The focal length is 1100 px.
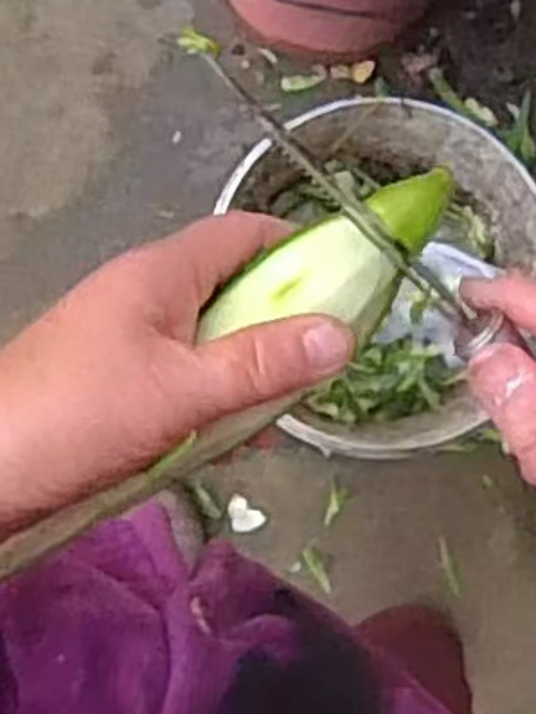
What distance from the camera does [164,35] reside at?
1.25m

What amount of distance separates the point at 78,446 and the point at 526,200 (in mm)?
742

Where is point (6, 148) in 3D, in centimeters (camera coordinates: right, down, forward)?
(-29.8, -24.1, 126.4)

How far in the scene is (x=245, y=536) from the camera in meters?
1.27

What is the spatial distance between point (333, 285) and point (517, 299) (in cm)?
5.6

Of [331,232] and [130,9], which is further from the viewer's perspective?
[130,9]

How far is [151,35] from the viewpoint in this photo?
1.25 meters

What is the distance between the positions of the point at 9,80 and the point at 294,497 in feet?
1.89

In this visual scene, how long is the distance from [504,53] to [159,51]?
15.87 inches

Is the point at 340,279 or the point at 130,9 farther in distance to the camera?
the point at 130,9

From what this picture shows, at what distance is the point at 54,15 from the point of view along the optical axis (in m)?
1.26

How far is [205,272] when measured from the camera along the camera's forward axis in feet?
1.12

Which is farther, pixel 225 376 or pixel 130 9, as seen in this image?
pixel 130 9

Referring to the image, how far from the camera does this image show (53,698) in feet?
1.23

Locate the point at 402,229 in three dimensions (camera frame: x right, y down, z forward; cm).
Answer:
(4.3, -4.1, 34.6)

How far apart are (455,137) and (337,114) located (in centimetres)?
11.1

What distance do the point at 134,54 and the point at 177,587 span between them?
93.0cm

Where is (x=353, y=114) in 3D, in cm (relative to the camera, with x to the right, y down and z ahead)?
(7.8, -22.1, 98.0)

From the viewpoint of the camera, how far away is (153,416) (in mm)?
312

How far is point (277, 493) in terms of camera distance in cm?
127.2

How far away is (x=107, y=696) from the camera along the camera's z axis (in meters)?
0.37
